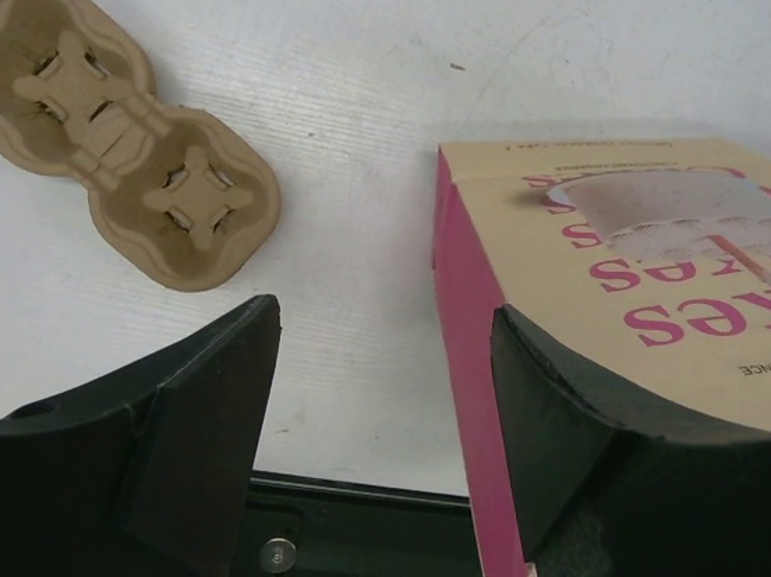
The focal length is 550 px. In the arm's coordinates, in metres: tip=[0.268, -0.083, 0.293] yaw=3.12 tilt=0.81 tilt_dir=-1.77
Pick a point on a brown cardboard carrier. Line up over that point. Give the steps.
Brown cardboard carrier: pixel (56, 82)
Where the gripper would land: (333, 237)
Gap right in the picture ≈ -0.184 m
Gap up in the picture ≈ 0.105 m
Picture right, in the arm's axes = (cos(yaw), sin(yaw)) = (cos(3.12), sin(3.12)) = (-1.000, 0.022)
Picture up, in the arm's axes = (-sin(yaw), cos(yaw)) = (-0.022, -1.000)
Move = gap right · picture right + gap up · picture up = -0.184 · (-1.000, 0.022) + 0.105 · (-0.022, -1.000) = (0.182, -0.109) m
Target = tip + move = (0.268, -0.083) + (0.182, -0.109) = (0.450, -0.192) m
Distance to move = √(0.182² + (-0.109)²) = 0.212 m
Lined up to begin with (within 0.02 m)? 0.212 ≥ 0.02, so no
